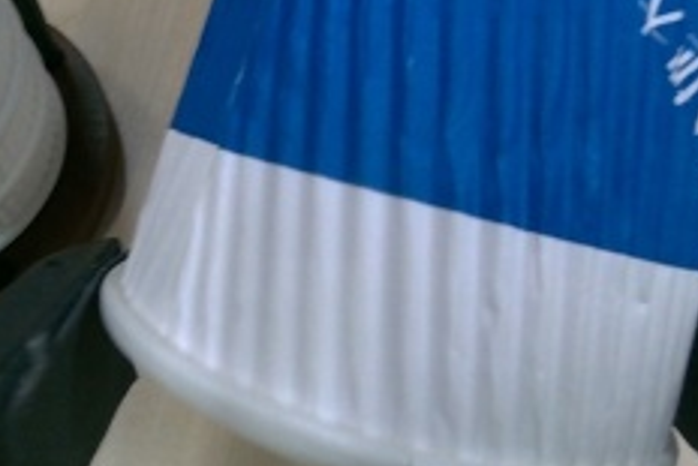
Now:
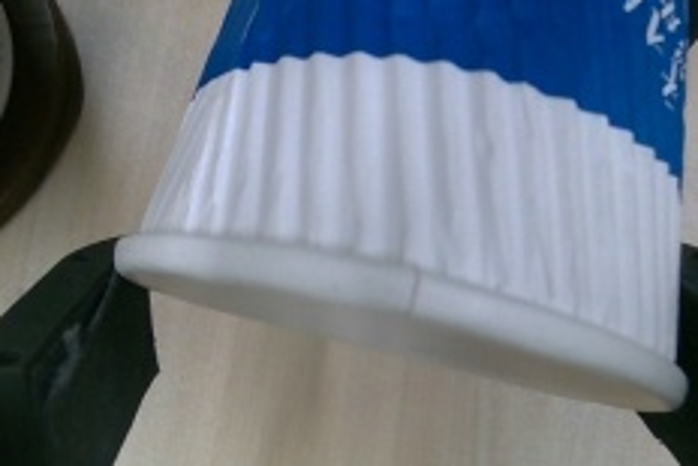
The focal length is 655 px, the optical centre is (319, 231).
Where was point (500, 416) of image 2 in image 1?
out of view
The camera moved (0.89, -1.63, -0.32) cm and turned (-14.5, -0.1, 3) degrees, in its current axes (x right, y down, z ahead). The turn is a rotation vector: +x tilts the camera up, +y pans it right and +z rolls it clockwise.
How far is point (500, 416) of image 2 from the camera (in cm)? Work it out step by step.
In image 1: out of view, so can't triangulate
Depth ≈ 17.0 cm
